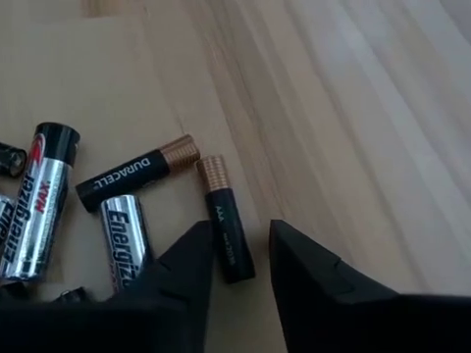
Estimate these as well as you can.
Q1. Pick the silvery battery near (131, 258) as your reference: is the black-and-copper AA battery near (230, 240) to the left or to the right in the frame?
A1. Right.

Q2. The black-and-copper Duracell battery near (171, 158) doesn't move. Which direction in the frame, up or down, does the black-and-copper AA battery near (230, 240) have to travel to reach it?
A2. Up.

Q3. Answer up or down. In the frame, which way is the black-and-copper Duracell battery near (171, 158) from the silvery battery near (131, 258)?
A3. Up.

